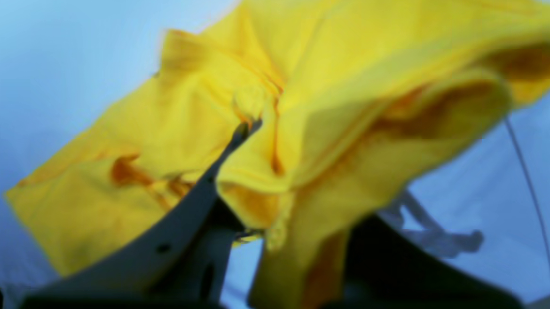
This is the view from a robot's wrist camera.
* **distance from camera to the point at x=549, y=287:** 175 millimeters.
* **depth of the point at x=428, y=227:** 188 millimeters.
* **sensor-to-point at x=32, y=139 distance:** 274 millimeters.
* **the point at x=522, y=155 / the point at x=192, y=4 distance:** 243 millimeters.
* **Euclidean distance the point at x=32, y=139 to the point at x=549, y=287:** 477 millimeters.
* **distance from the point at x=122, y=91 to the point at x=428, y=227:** 271 millimeters.
